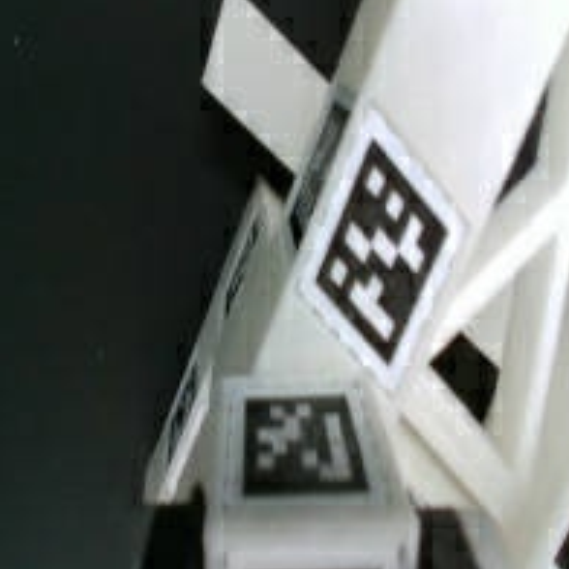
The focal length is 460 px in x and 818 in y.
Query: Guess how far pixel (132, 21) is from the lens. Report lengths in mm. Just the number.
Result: 180
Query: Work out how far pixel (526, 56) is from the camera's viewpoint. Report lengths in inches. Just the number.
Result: 3.8
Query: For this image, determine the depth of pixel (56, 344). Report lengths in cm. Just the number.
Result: 19.9
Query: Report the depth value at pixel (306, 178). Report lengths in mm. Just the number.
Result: 113
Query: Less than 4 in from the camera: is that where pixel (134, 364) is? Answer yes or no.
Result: No
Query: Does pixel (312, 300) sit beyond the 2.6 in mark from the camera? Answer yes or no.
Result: Yes
